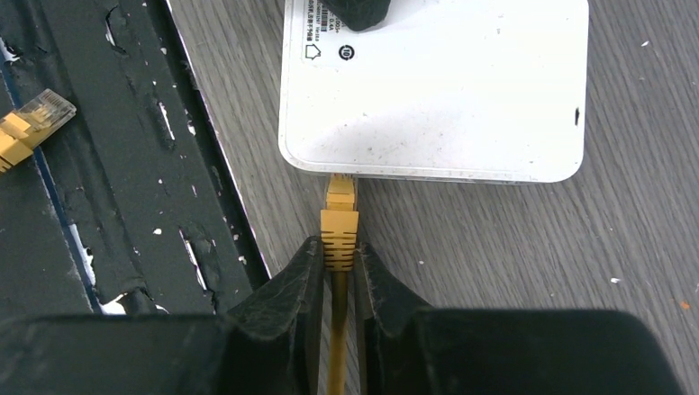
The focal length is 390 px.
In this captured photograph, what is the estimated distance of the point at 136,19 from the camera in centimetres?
15.0

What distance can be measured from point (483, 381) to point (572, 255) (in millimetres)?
145

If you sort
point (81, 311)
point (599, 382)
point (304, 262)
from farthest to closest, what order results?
1. point (81, 311)
2. point (304, 262)
3. point (599, 382)

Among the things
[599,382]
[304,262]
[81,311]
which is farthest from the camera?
[81,311]

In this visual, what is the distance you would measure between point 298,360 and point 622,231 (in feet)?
0.477

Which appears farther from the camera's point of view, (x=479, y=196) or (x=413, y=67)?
(x=479, y=196)

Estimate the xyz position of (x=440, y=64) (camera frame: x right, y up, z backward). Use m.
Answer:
(0.030, 0.044, -0.130)

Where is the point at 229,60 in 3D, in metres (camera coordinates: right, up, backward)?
(-0.047, 0.053, -0.151)

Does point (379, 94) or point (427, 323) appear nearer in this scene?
point (427, 323)

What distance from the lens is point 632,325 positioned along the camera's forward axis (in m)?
0.035

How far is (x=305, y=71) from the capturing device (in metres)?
0.129

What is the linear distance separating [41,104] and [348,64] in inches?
4.57

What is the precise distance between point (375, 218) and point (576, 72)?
0.086 metres

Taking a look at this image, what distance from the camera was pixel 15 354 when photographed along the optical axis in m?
0.032

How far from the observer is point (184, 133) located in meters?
0.150

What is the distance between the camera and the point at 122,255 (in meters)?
0.148

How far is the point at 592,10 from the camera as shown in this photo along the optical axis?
155mm

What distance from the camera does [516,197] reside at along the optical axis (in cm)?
15.3

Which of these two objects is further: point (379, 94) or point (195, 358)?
point (379, 94)

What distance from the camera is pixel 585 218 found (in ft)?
0.504

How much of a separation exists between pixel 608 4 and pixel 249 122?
0.149 metres

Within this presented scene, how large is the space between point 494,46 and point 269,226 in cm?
10.2

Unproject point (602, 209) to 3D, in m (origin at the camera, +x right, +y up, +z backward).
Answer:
(0.100, -0.005, -0.154)
